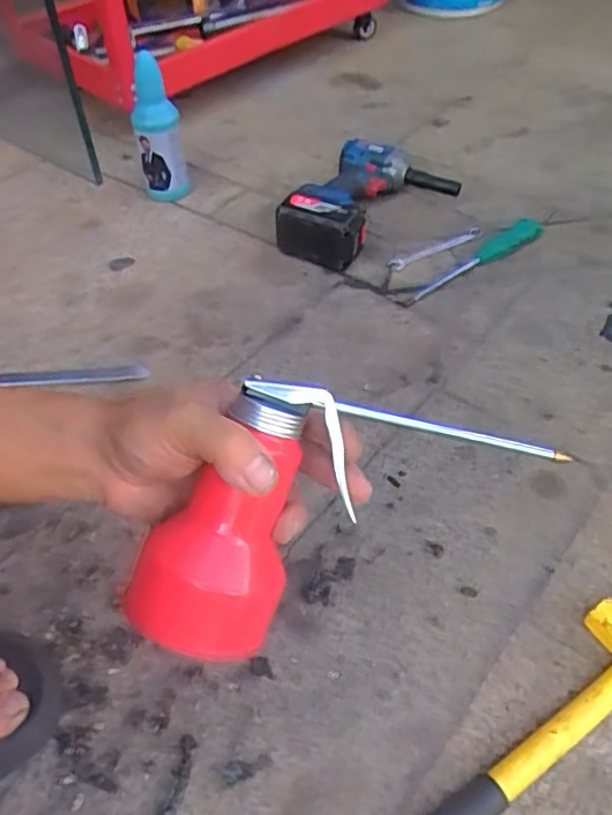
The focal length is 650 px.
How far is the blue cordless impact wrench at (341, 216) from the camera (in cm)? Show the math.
Edges: (276, 242), (460, 184)
Physical size across the line of sight ~ 27.6 cm
Apparent size = sqrt((460 - 276)**2 + (242 - 184)**2) = 193 px
Depth = focal length * physical size / apparent size = 650 * 27.6 / 193 = 93.0 cm
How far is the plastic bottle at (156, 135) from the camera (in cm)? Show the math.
Edges: (139, 50), (173, 201)
Physical size across the line of sight ~ 22.9 cm
Apparent size = sqrt((173 - 139)**2 + (201 - 50)**2) = 155 px
Depth = focal length * physical size / apparent size = 650 * 22.9 / 155 = 96.0 cm
